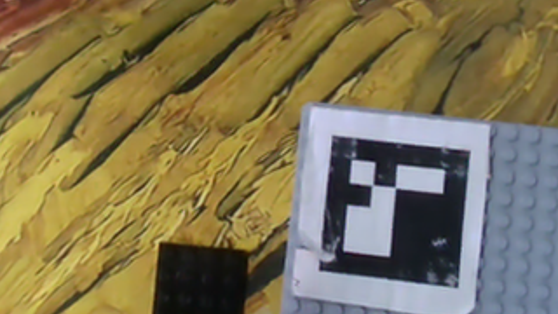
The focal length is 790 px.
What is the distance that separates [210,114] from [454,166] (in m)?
0.091

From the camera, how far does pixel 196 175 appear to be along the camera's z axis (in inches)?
11.50

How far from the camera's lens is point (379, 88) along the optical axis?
298 millimetres

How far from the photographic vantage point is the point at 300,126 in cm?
29.5

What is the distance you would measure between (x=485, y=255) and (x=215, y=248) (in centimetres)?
9.8

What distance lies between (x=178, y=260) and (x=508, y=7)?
0.153 metres

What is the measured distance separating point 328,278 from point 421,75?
0.082 metres

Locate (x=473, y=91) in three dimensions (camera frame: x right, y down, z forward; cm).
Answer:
(7.1, -2.4, 29.9)

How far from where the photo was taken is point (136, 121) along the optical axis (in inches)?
11.49

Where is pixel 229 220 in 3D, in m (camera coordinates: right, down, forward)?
(-0.018, 0.024, 0.292)

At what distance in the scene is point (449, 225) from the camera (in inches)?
11.55

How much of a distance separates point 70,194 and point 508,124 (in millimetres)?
163

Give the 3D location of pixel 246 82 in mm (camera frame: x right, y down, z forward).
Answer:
(-12, -28, 295)

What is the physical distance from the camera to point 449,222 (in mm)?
293

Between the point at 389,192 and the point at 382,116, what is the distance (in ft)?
0.093

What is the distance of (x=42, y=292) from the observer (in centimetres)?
28.7

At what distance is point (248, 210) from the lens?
11.53 inches

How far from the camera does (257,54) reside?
29.6cm
